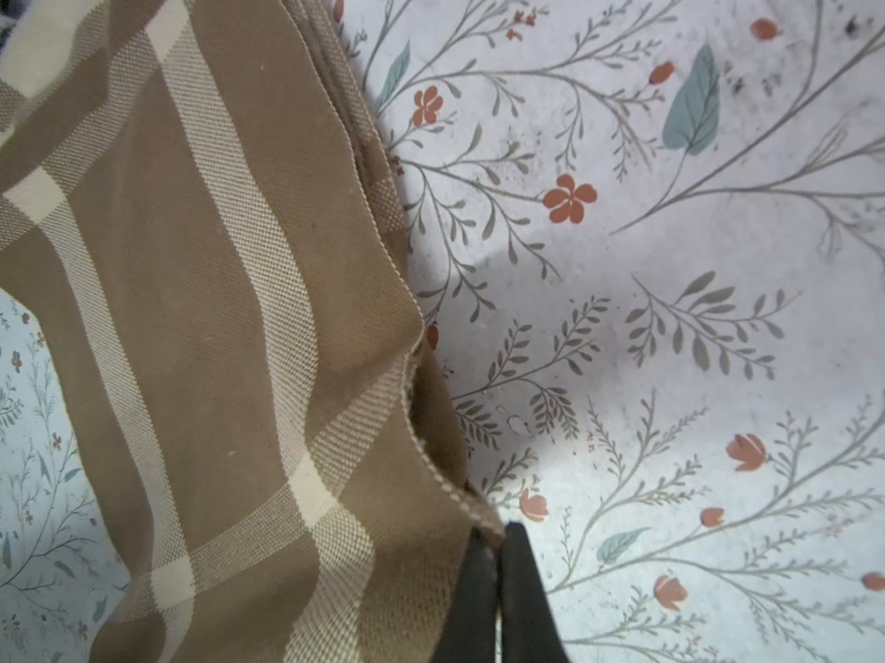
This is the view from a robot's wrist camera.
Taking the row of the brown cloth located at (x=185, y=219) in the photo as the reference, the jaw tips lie below it.
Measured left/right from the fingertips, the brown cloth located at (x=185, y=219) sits 17.3 centimeters left.
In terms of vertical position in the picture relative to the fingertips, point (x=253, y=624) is further down.
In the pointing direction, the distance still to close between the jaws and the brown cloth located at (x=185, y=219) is 14.5 centimeters.
